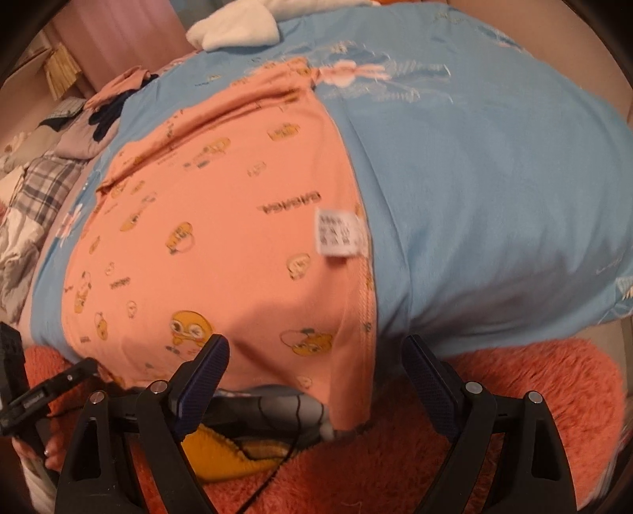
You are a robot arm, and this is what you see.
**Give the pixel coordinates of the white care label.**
340,233

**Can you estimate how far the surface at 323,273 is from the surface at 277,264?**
About 2.3 cm.

